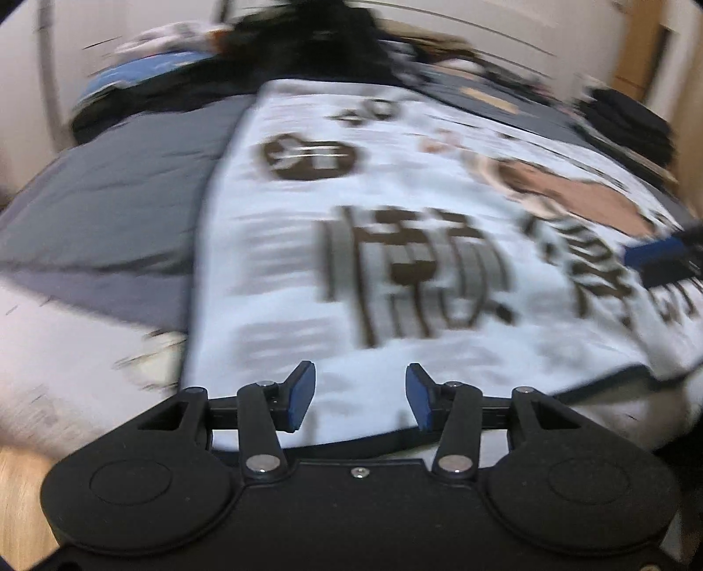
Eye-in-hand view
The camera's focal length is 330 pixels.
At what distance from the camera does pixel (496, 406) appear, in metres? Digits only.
0.088
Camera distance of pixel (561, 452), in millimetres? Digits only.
55
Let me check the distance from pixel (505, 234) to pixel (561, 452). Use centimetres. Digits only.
26.3
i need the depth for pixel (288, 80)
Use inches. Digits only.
19.6
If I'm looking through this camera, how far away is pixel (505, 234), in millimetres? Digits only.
285
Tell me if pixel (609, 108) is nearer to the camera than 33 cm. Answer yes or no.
no
